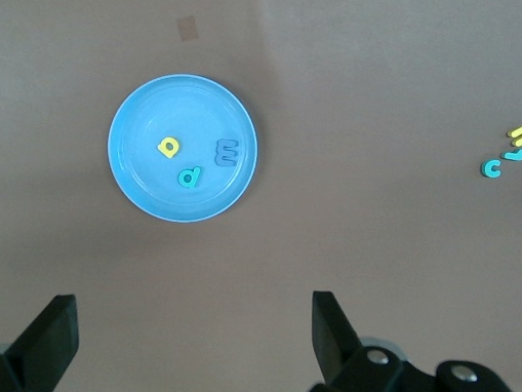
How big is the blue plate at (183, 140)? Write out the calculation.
True size ≈ 19.7 cm
Edges: (108, 148), (256, 148)
Size in pixels = 256 - 108 = 148 px
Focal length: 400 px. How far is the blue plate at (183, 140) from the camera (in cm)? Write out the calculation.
Distance = focal length · true size / size in pixels = 400 · 19.7 / 148 = 53.2 cm
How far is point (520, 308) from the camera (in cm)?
57.7
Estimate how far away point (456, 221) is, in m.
0.559
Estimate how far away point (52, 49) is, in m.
0.530
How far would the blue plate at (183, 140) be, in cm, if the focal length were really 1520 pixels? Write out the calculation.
Distance = focal length · true size / size in pixels = 1520 · 19.7 / 148 = 202.3 cm
